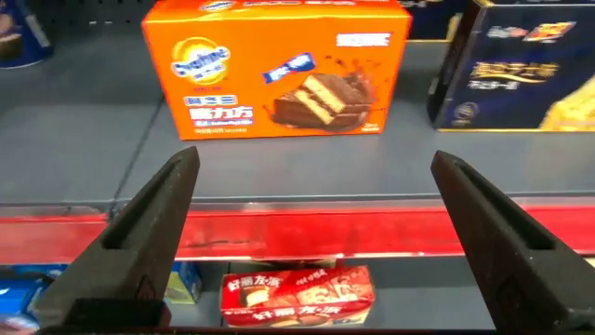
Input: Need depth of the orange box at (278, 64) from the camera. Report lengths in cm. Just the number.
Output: 21.5
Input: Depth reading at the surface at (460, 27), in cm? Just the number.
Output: 22.6
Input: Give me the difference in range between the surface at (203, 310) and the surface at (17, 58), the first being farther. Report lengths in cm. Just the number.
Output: 20.1
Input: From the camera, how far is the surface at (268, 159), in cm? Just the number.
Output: 24.7
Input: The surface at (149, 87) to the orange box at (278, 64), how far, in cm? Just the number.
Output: 17.9
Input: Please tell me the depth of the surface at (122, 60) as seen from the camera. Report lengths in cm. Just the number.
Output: 36.2
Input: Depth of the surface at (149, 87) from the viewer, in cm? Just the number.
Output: 32.2
